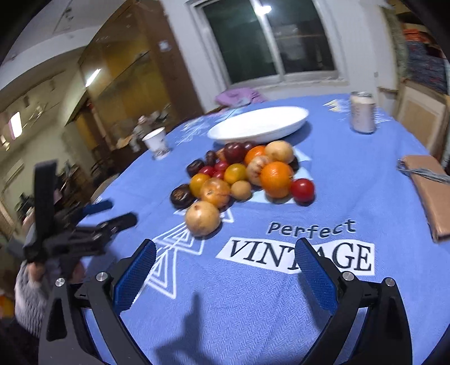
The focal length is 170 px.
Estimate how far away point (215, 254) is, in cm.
18.4
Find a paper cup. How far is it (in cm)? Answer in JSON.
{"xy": [155, 139], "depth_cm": 47.6}
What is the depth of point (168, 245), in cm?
21.8
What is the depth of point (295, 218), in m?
0.192
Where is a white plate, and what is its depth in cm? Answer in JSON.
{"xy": [267, 124], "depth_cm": 44.0}
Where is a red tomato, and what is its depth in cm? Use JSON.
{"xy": [302, 189], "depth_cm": 19.5}
